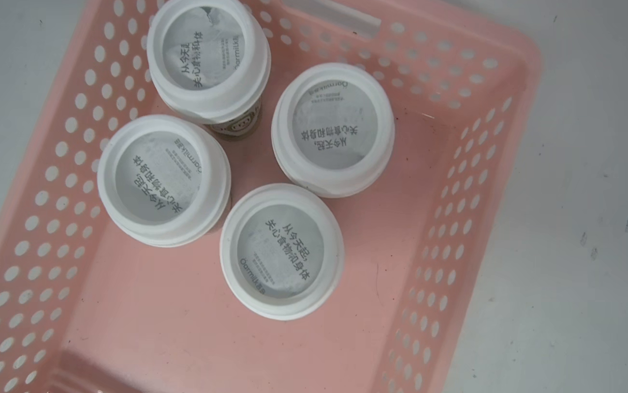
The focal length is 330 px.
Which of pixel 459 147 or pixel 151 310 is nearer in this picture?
pixel 151 310

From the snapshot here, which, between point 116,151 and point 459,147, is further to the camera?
point 459,147

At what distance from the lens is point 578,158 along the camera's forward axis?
0.985ft

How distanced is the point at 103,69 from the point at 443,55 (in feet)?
0.720

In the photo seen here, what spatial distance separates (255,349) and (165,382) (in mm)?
73

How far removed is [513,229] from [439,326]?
0.449ft

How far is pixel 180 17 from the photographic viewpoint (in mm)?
198

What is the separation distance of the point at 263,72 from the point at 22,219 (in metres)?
0.166

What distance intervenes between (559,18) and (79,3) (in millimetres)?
415

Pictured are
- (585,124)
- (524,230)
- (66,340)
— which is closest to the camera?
(66,340)

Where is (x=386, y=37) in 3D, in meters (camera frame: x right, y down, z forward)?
(0.045, -0.093, 0.226)

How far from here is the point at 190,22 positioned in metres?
0.198

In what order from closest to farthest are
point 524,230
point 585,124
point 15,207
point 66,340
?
point 15,207 < point 66,340 < point 524,230 < point 585,124

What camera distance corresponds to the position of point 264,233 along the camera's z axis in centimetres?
18.3

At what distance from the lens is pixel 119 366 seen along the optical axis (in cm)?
22.4

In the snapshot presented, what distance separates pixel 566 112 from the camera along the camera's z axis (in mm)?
307

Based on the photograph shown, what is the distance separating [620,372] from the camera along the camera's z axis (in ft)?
0.889

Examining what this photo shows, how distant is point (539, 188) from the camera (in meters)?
0.291

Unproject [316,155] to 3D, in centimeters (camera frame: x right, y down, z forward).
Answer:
(0.1, -2.1, 19.5)

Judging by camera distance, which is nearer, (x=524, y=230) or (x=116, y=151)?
(x=116, y=151)

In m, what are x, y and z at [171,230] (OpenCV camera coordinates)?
(-0.079, 0.018, 0.172)

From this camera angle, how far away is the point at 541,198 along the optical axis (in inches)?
11.40

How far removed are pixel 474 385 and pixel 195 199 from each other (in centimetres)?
24.8
